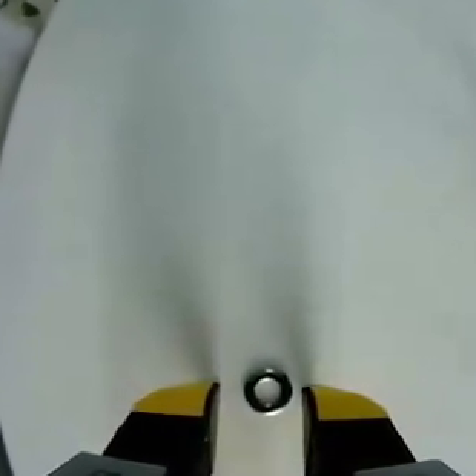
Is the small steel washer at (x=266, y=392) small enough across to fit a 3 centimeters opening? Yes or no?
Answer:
Yes
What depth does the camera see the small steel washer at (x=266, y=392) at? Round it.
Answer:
~12 centimeters
